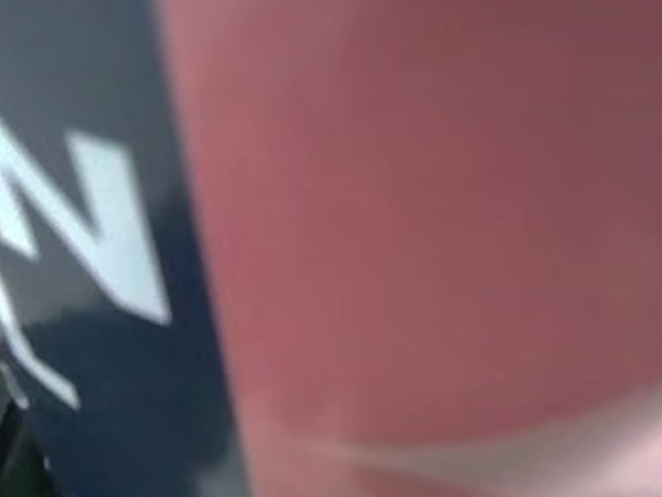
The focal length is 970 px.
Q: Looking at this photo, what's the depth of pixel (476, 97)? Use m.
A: 0.045 metres
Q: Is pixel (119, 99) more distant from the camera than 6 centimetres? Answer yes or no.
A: no
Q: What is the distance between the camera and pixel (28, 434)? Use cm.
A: 6.7 centimetres
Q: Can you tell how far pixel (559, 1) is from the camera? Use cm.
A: 4.3 centimetres
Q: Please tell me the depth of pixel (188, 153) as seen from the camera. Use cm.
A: 4.9 centimetres
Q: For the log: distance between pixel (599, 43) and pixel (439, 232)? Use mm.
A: 12 millimetres
